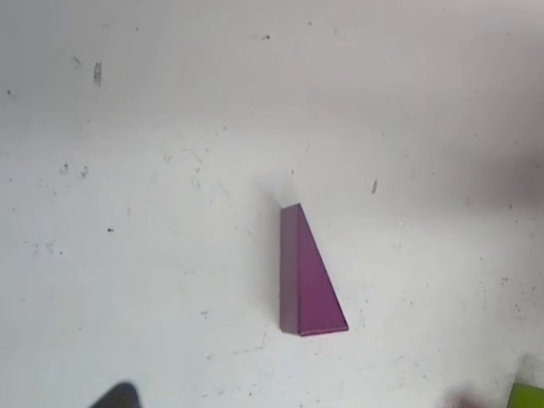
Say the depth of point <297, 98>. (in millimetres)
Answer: 319 millimetres
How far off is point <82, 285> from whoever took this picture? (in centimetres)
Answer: 28.1 centimetres
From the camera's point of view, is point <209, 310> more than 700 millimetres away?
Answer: no
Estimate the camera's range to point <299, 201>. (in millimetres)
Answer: 314 millimetres
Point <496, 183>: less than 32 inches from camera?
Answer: yes
